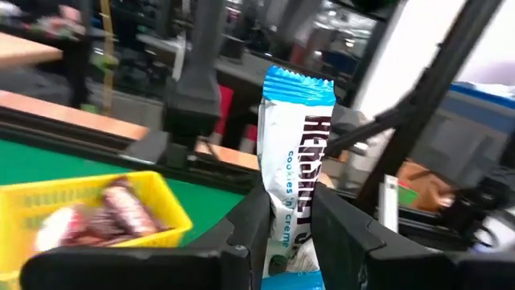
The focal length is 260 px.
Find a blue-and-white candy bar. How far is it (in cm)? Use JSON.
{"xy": [294, 153], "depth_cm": 9.3}
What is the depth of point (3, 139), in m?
0.390
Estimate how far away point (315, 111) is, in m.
0.092
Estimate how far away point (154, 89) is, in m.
2.915
